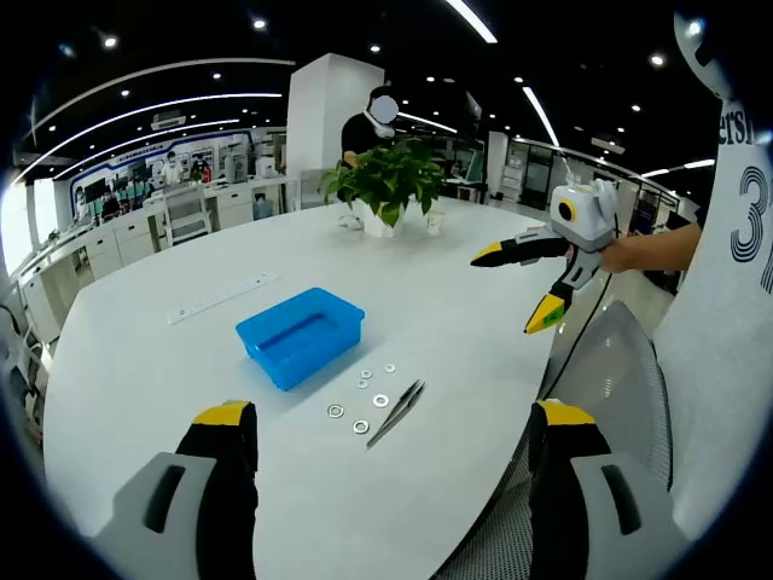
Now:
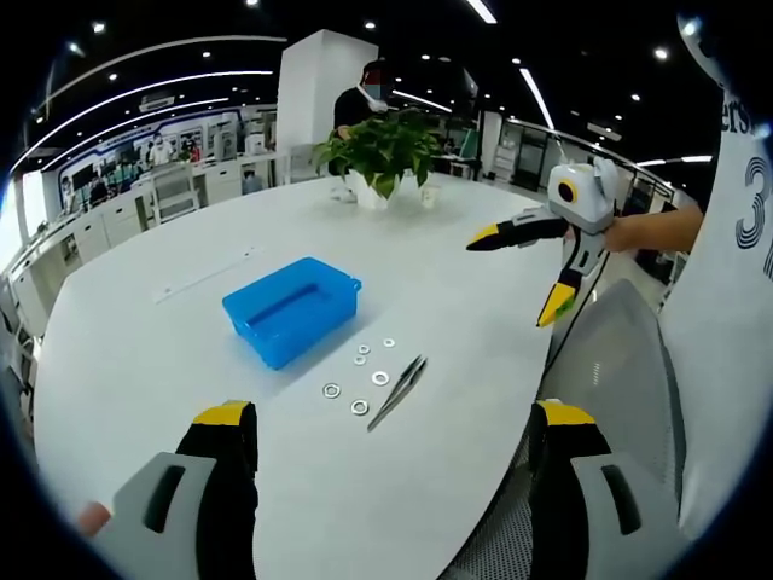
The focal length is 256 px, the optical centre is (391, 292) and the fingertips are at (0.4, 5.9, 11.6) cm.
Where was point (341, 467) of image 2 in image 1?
[341, 481]
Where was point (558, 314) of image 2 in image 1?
[546, 323]
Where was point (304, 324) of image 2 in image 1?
[312, 350]
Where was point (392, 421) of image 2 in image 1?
[390, 440]
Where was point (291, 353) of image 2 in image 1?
[299, 376]
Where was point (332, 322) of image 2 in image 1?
[338, 348]
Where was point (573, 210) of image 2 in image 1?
[572, 229]
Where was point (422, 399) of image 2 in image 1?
[419, 420]
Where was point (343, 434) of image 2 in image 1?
[345, 451]
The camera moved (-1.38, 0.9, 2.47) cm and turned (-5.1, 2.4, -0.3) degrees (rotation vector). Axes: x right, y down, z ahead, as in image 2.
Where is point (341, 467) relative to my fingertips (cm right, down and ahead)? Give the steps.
In image 1: (341, 481)
Lens distortion: too large to triangulate
Estimated depth ≈ 19.4 cm
Right of the camera ≈ -4.7 cm
Down from the camera ≈ 16.3 cm
From the fingertips = (right, down, depth) - fingertips = (-4.7, 16.3, 19.4) - (0.4, 5.9, 11.6) = (-5.1, 10.4, 7.8) cm
Between the fingers? no
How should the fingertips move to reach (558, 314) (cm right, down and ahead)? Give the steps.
In image 1: (546, 323)
Lens distortion: too large to triangulate
Estimated depth ≈ 20.9 cm
Right of the camera ≈ 16.2 cm
Down from the camera ≈ 2.2 cm
From the fingertips = (right, down, depth) - fingertips = (16.2, 2.2, 20.9) - (0.4, 5.9, 11.6) = (15.8, -3.7, 9.3) cm
Between the fingers? no
